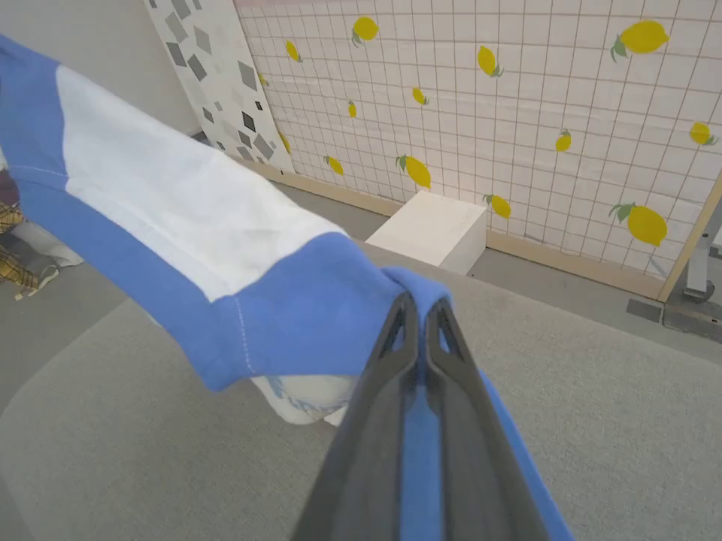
### The white block @ (430, 230) to point (544, 311), how far? Measure in meters. Reply in plain English.
They're about 0.541m apart.

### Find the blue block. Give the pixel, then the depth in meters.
This photo doesn't show any blue block.

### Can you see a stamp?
no

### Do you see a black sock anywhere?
no

